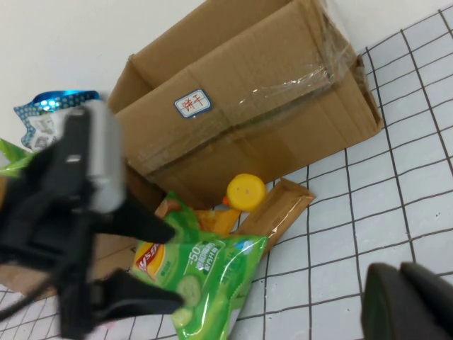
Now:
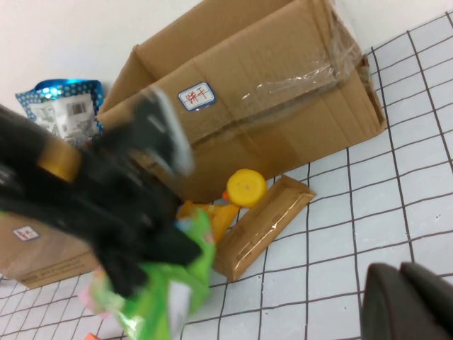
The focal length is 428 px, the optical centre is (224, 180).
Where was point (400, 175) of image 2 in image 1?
[398, 174]
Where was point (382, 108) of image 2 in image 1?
[378, 108]
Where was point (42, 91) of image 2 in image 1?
[40, 103]
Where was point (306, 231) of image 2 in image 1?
[307, 234]
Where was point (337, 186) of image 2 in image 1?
[336, 188]
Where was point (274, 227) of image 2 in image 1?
[274, 230]
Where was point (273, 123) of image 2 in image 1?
[270, 127]
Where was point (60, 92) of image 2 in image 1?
[58, 104]
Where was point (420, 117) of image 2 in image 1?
[417, 116]
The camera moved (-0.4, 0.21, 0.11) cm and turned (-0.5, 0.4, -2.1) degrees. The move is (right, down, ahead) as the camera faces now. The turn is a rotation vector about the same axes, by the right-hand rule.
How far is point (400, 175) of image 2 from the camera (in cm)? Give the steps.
Same point in image 1: (398, 174)
Lens distortion: small
Corrected for the turn = (398, 174) rotated by (0.5, -0.4, 2.1) degrees = (395, 177)
Shift in x = 395 - 400 = -5 px, too small to triangulate
Depth ≈ 42.8 cm
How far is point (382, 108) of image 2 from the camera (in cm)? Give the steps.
Same point in image 1: (378, 108)
Lens distortion: small
Corrected for the turn = (378, 108) rotated by (0.5, -0.4, 2.1) degrees = (377, 110)
Shift in x = 377 - 382 = -5 px, too small to triangulate
Depth ≈ 50.7 cm
